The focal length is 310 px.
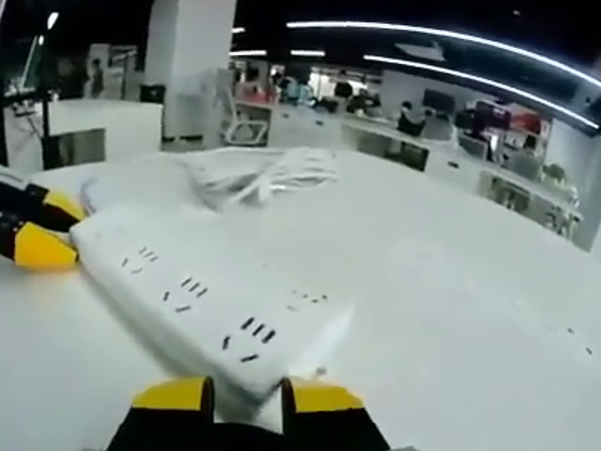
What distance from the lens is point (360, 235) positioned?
360 mm

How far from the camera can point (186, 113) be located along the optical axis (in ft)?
13.00

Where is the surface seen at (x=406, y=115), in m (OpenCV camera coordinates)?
(1.021, -1.025, 2.720)

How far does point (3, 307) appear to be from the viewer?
134mm

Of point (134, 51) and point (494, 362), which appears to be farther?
point (134, 51)

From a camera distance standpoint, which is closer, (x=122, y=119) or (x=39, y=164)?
(x=39, y=164)

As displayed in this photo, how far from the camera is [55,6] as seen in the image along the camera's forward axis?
9.628 feet

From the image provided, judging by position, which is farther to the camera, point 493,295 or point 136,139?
point 136,139

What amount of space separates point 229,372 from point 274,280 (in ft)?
0.21

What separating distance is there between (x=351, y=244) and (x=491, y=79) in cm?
510.4

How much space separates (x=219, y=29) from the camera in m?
3.85

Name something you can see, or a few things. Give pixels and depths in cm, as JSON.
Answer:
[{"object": "coil", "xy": [252, 170], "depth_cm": 38.4}, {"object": "desk", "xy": [490, 334], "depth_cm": 22.5}]

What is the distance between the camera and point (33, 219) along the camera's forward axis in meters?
0.20

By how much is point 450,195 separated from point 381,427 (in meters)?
0.69

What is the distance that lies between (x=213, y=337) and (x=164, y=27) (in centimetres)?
481.7

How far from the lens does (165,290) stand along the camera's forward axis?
0.16 metres

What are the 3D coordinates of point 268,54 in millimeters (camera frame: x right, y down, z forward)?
(-461, -3072, 5042)

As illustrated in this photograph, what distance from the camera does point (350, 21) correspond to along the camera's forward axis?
4.15 m
